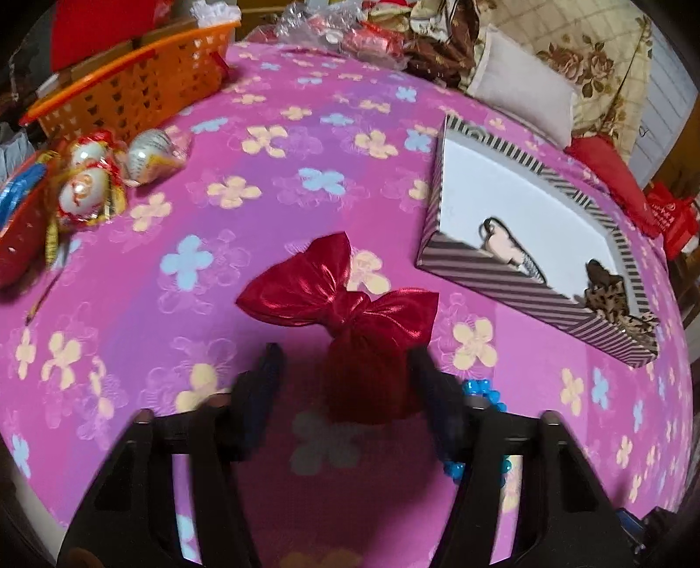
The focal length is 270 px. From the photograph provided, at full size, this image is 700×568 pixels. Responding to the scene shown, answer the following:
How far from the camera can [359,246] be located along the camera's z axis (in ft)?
0.589

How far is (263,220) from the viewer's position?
0.179m

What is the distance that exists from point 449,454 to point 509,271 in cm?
12.3

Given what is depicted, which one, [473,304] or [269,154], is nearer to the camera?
[473,304]

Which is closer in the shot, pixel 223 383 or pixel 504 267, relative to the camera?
pixel 223 383

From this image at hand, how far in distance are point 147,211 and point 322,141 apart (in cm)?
17.3

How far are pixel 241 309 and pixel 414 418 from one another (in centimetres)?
11.2

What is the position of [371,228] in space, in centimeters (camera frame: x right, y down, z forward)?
(1.8, -4.2, 19.0)

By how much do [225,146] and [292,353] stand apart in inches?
8.21

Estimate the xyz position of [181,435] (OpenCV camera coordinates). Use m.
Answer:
(-0.051, 0.047, 0.063)

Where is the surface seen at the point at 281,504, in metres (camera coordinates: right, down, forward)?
(-0.031, 0.105, 0.094)

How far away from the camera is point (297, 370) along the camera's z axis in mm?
132

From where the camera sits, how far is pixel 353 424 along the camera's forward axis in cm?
12.2

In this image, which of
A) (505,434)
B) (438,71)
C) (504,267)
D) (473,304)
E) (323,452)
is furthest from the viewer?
(438,71)

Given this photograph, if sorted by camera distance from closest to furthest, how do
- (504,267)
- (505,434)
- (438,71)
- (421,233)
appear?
(505,434) < (504,267) < (421,233) < (438,71)

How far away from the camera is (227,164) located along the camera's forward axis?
20.5 centimetres

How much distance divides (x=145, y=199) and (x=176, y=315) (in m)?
0.125

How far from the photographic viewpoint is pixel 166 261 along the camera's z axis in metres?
0.150

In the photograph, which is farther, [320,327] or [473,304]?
[473,304]

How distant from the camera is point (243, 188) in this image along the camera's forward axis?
193 mm

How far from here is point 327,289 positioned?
0.139 m

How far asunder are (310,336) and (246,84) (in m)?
0.417

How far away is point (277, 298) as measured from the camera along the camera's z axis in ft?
0.447
